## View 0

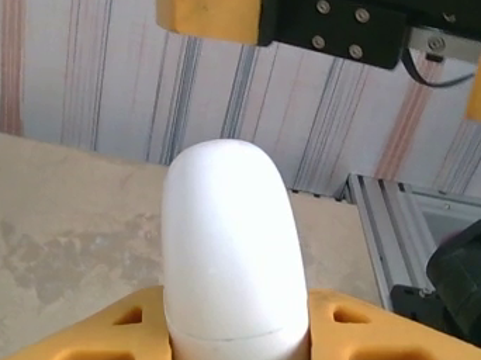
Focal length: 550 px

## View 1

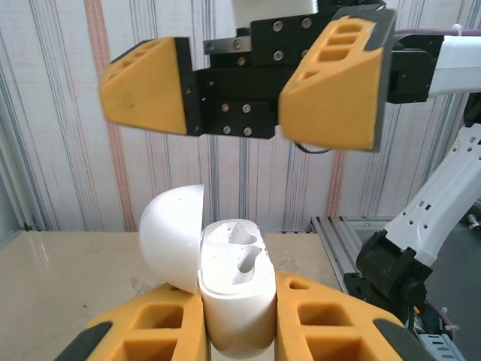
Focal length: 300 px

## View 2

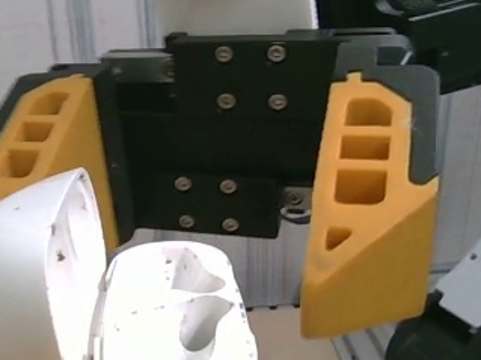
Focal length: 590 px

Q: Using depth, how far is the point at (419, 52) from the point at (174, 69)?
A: They're about 12.7 centimeters apart.
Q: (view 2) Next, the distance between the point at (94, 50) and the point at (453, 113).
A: That's roughly 42.7 centimeters.
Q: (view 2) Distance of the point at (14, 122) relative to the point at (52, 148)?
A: About 1.8 centimeters.
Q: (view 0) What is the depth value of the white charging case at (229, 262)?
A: Close to 7.4 centimeters.
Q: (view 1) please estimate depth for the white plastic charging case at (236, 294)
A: Roughly 7.1 centimeters from the viewpoint.
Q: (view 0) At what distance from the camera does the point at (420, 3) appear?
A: It's roughly 19.4 centimeters from the lens.
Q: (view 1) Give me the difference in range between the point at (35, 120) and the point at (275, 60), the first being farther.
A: The point at (35, 120) is farther by 49.7 centimeters.
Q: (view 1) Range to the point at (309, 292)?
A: About 7.4 centimeters.
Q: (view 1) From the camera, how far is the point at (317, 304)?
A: 7.0 centimeters.
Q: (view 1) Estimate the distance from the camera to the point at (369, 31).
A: Close to 11.0 centimeters.
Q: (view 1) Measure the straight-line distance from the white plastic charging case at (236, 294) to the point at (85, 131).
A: About 71.2 centimeters, straight-line.
